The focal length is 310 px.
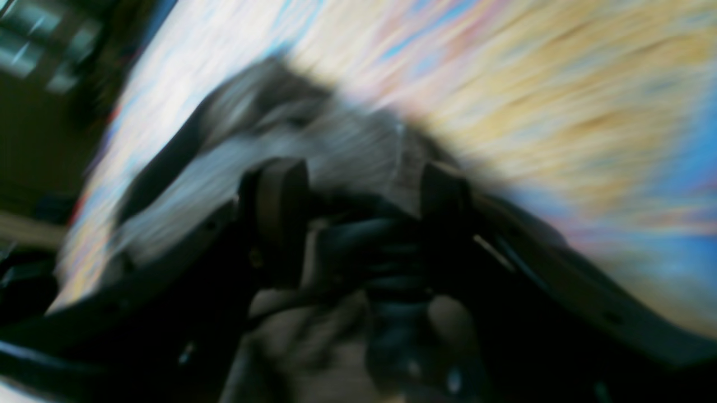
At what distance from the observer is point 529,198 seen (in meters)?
0.126

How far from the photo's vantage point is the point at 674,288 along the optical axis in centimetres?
9.1

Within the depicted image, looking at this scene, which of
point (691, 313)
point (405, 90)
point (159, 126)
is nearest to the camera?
point (691, 313)

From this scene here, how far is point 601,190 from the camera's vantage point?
11.1cm

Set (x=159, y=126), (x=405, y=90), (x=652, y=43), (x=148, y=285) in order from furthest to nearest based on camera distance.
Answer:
(x=159, y=126)
(x=405, y=90)
(x=652, y=43)
(x=148, y=285)

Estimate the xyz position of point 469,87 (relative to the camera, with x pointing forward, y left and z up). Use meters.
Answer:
(0.160, -0.058, 0.060)

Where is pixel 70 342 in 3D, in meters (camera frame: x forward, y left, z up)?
(0.045, 0.043, -0.021)

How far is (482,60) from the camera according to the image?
160 mm

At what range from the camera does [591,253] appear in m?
0.106

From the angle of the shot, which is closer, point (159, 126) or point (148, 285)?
point (148, 285)

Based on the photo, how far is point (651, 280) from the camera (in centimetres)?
9.4

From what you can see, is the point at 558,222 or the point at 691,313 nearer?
the point at 691,313

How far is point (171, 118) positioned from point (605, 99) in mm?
559

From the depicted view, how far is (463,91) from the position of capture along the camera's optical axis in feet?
0.529

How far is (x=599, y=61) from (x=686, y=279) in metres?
0.088

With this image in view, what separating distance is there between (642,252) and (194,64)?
612 millimetres

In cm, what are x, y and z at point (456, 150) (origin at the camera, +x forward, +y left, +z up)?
(15.3, -4.9, 2.6)

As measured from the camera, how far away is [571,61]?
13.2 cm

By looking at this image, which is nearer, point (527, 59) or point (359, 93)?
point (527, 59)

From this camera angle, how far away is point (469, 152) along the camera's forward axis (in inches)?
5.86

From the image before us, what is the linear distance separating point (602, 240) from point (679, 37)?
8.1 cm

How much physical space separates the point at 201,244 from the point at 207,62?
0.497m

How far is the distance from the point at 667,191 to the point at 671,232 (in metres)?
0.014
